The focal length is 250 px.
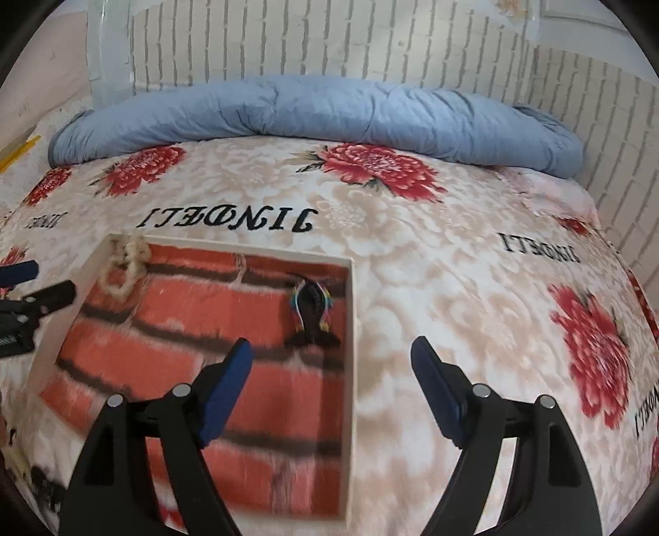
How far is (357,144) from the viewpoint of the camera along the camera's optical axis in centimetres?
58.0

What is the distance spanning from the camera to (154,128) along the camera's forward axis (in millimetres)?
502

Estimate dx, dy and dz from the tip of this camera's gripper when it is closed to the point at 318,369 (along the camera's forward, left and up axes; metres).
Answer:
(0.077, 0.011, -0.048)

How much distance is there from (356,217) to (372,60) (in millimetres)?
836

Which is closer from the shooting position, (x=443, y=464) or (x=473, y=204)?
(x=443, y=464)

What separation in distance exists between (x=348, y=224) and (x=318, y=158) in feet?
0.781

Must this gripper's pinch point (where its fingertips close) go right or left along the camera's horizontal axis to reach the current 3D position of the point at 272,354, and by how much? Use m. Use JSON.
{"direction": "left", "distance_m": 0.052}

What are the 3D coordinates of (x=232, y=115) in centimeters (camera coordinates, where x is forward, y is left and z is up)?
(52.2, 24.7, 39.2)

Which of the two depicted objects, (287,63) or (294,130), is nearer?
(294,130)

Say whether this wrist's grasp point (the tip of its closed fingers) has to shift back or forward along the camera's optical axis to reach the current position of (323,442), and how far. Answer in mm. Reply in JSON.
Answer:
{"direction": "forward", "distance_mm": 34}

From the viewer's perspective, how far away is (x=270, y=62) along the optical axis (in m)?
0.724

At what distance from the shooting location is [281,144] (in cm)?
53.9

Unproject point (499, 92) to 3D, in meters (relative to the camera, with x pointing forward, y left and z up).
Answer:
(0.732, -0.760, 0.801)

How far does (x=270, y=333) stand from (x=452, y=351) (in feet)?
0.578

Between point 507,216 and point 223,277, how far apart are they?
0.532m

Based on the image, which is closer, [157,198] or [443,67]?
[157,198]

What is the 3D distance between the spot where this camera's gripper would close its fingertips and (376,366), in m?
0.103

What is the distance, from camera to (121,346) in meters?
0.182

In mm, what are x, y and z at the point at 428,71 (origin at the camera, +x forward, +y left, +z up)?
(733, -395, 802)

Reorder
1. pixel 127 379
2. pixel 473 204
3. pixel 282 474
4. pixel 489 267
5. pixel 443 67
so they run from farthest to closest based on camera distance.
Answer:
pixel 443 67 → pixel 473 204 → pixel 489 267 → pixel 127 379 → pixel 282 474

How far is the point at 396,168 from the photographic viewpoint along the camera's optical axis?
1.629ft

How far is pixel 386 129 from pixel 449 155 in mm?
183

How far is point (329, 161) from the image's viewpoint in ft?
1.608

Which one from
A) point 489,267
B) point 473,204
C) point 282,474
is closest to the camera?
point 282,474

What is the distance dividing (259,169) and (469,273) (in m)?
0.397

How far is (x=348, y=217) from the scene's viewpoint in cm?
34.9

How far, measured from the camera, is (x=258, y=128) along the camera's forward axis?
1.813 ft
